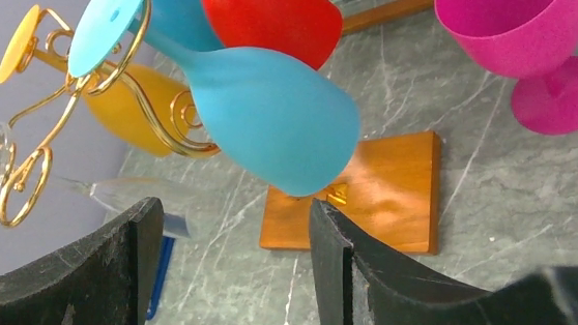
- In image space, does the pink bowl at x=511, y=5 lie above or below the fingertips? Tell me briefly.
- In the frame, the pink bowl at x=511, y=5 is above the fingertips.
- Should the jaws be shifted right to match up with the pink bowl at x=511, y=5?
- Yes.
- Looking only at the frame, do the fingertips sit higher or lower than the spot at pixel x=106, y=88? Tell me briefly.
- In the frame, the fingertips appear lower than the spot at pixel x=106, y=88.
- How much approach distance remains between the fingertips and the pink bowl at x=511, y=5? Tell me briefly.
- 213 millimeters or so.
